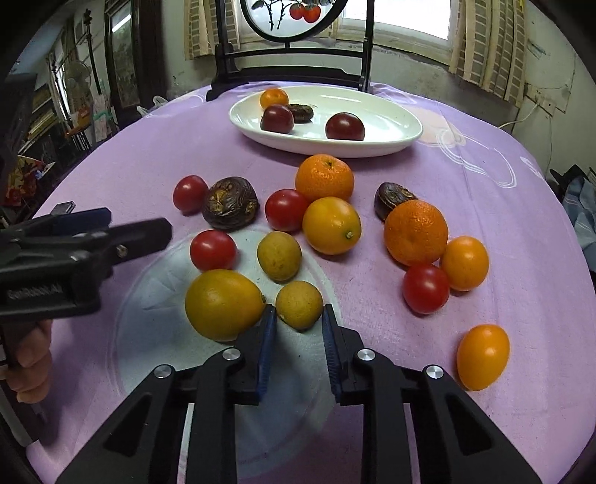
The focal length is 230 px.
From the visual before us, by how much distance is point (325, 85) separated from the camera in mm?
411

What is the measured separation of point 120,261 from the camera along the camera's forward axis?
80mm

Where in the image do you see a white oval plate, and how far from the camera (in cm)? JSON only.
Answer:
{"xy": [373, 149], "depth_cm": 19.1}

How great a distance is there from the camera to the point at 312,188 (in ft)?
0.521

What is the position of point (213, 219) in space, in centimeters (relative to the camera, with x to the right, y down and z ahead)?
(-6.2, -2.5, 15.9)

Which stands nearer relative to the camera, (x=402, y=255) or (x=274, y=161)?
(x=402, y=255)

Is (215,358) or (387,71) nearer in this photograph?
(215,358)

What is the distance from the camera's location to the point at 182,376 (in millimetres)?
66

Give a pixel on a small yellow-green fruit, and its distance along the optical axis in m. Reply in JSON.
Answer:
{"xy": [298, 300], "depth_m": 0.112}

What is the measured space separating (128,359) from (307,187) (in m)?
0.173

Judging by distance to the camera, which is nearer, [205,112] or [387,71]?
[205,112]

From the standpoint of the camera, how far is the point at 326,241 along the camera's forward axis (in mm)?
136

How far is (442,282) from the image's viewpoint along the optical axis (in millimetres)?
113

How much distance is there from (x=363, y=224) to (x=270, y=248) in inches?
3.12

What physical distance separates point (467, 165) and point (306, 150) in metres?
0.215

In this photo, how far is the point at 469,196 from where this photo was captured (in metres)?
0.195

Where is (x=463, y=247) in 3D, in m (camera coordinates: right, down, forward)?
(0.104, -0.004, 0.119)

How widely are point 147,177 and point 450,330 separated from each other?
331mm

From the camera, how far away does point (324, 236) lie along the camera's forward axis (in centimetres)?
13.5
